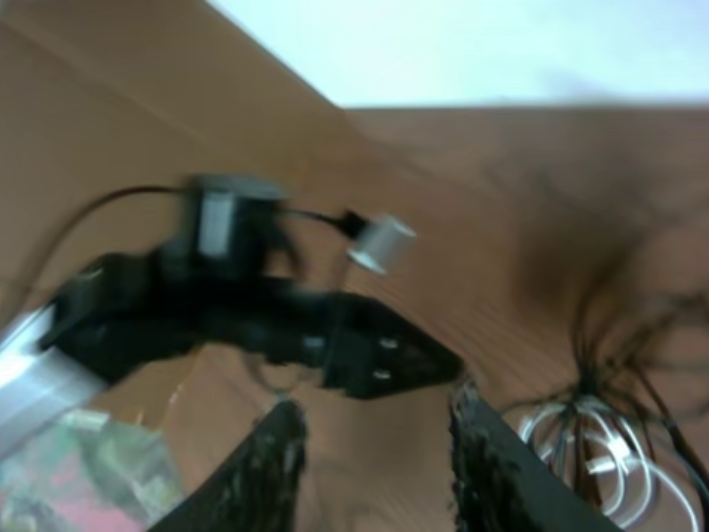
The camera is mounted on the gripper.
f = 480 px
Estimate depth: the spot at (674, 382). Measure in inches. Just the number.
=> 15.2
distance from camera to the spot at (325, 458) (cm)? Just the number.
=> 64.1
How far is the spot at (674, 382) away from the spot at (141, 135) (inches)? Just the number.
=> 35.6
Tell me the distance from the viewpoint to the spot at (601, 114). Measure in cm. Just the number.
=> 54.5
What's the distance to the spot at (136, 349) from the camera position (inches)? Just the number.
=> 12.1
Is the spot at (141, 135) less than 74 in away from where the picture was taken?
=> Yes
